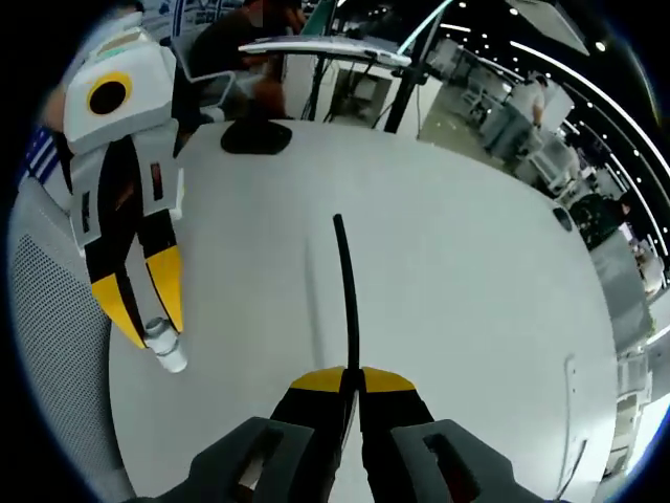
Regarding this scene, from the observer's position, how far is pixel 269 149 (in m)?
0.24

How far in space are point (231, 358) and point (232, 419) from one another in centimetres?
4.7

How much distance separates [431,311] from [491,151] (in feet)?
11.49

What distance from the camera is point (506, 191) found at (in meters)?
0.37

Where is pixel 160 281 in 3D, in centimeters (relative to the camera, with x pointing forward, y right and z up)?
(8.8, -9.9, -1.1)

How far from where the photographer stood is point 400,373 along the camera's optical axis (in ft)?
0.51

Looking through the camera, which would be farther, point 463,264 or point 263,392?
point 463,264

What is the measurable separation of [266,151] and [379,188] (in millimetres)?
149

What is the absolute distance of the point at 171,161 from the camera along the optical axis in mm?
92

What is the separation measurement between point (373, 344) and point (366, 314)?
0.081ft

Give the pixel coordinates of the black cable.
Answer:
(345, 282)

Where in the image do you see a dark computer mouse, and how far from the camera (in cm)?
[255, 137], 23.2 cm

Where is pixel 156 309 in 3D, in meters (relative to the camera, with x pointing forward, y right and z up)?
(0.133, -0.158, -0.041)

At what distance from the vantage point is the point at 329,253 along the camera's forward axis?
197 millimetres

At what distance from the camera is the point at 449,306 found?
0.643 ft

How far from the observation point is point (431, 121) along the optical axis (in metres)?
2.49

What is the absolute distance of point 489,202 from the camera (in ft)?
1.04

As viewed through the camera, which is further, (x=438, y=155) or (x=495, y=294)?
(x=438, y=155)

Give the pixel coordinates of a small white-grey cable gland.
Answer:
[164, 346]

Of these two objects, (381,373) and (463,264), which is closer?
(381,373)
